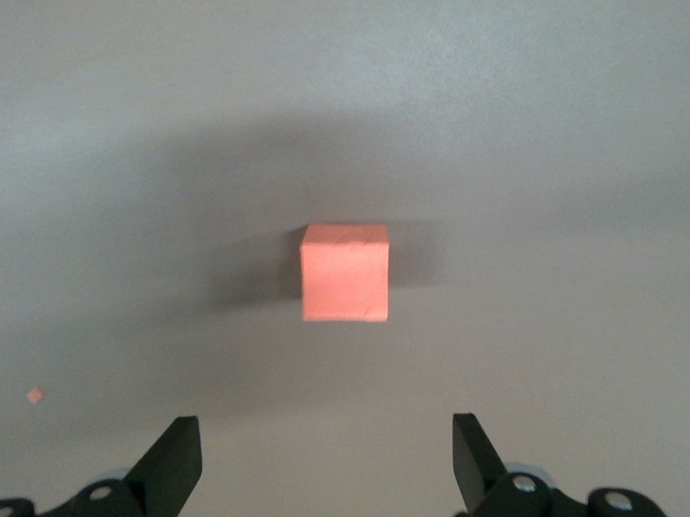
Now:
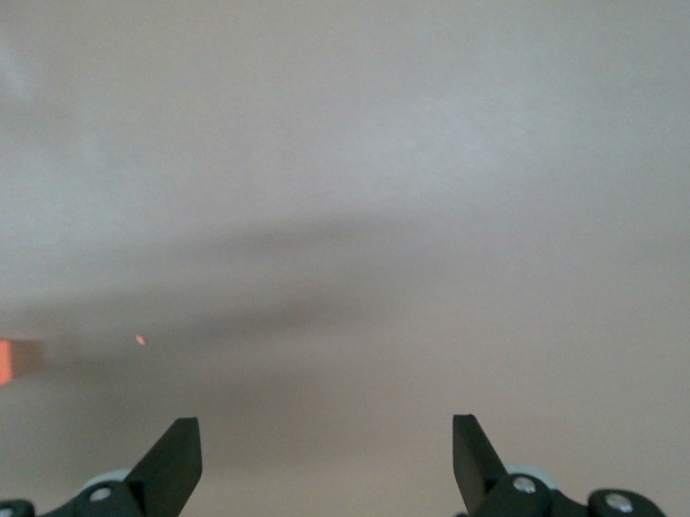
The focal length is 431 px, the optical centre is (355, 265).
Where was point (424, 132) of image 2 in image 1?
[439, 76]
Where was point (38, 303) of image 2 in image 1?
out of view
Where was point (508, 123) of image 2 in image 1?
[578, 59]
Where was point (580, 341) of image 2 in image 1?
[648, 373]
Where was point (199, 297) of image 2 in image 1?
[108, 336]
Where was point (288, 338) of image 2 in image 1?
[245, 384]
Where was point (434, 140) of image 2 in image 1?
[455, 89]
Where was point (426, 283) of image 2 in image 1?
[439, 306]
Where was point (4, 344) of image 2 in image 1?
out of view
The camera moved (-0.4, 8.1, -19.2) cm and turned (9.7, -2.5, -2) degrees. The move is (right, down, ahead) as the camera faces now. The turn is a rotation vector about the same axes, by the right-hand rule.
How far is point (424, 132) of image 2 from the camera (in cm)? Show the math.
Same point in image 1: (439, 76)
Lens distortion: small
Corrected for the turn = (439, 76) rotated by (-9.7, 2.5, 2) degrees = (458, 160)
Parallax in x = 458 − 424 = 34 px
Pixels from centre = 458 − 355 = 103 px
Depth = (focal length × move right − pixels from centre × move ahead) / parallax = (431 × (-0.4) − 103 × (-19.2)) / 34 = (-172.4 − (-1977.6)) / 34 = 1805.2 / 34 = 53.1 cm
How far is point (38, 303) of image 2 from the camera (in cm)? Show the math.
Same point in image 1: out of view, so can't triangulate
Estimated depth ≈ 59.5 cm
